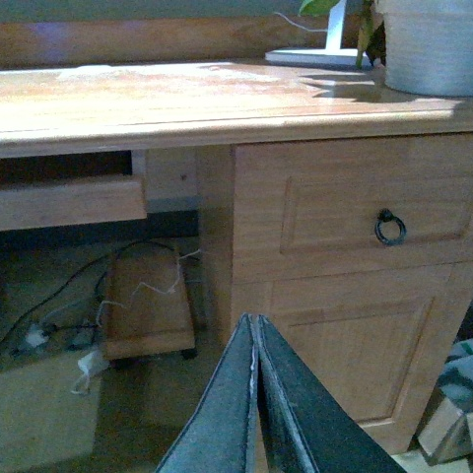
Prompt: How far away along the pointing direction is the drawer seen at (310, 199) from the gripper fingertips?
[A] 370 millimetres
[B] 675 millimetres
Response: [A]

Prompt: Identify whether the drawer seen at (310, 199) is left or right of the gripper in the image.
[A] left
[B] right
Response: [B]

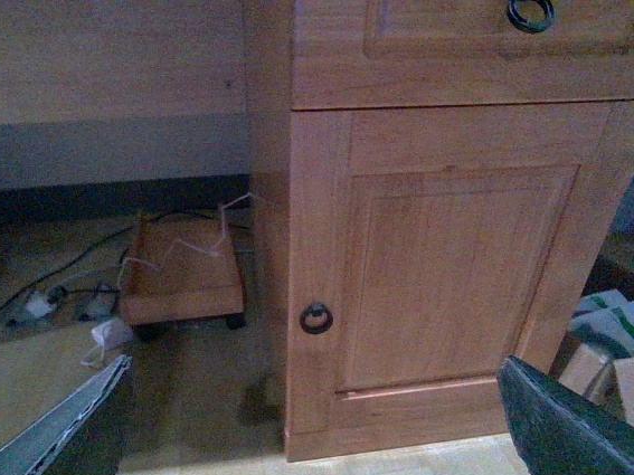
Prompt: How far away along the pointing direction is the drawer seen at (363, 53) from the gripper fingertips?
[A] 365 millimetres
[B] 784 millimetres
Response: [A]

Prompt: Identify whether the drawer seen at (363, 53) is left or right of the gripper in the image.
[A] right
[B] left
Response: [A]

